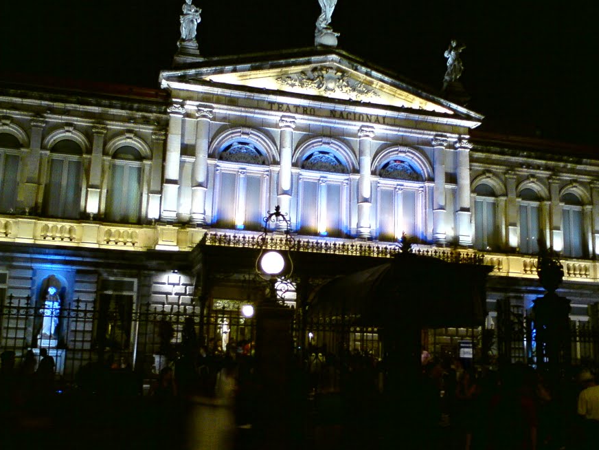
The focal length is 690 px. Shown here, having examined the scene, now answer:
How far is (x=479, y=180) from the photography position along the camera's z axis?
3129 centimetres

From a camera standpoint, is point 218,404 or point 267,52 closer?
point 218,404

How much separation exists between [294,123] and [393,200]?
5.32 m

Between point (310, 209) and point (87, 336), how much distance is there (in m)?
9.84

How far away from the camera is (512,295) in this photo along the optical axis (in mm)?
29888

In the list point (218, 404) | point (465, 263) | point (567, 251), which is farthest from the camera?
point (567, 251)

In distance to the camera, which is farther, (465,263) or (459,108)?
(459,108)

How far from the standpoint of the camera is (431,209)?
29.2 meters

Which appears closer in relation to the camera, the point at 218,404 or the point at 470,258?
the point at 218,404

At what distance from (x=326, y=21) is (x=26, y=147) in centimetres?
1321

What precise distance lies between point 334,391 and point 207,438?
243 centimetres

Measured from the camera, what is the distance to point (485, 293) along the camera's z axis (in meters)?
25.3

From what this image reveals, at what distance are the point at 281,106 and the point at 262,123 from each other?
3.51 feet

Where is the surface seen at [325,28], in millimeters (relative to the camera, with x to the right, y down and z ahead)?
(1119, -8292, 29260)

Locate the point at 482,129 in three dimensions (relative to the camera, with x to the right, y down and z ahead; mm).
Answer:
(8726, -4535, 33002)

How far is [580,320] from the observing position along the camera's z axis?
31216mm

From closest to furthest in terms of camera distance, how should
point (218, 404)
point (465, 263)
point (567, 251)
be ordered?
point (218, 404)
point (465, 263)
point (567, 251)

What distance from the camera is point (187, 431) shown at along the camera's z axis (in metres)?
8.14

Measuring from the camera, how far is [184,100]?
2713cm

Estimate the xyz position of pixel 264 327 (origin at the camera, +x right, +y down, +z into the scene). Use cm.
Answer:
(-66, 192, 1296)

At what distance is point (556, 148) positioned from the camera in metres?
32.5

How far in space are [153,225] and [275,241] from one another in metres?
5.24

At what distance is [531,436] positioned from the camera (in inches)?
445
